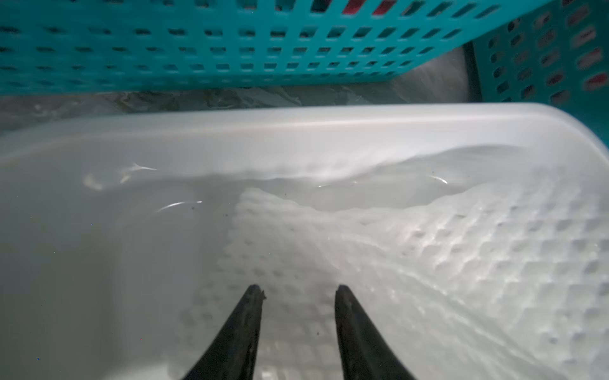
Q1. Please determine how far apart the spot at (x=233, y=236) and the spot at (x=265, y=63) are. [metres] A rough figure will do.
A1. 0.08

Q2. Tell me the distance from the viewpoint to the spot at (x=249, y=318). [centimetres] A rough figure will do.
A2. 8

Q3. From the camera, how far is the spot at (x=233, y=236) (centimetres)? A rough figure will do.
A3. 12

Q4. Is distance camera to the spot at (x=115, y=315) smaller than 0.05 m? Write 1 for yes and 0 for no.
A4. 0

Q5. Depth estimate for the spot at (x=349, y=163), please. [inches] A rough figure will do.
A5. 4

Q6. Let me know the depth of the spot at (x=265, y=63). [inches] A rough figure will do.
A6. 4

